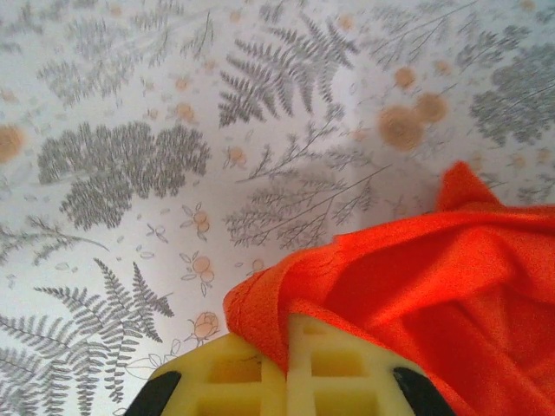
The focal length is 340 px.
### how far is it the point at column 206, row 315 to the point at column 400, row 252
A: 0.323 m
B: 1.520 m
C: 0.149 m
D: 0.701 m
C

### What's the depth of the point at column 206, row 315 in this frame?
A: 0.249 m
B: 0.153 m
A

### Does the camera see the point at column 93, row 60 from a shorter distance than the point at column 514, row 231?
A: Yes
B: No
B

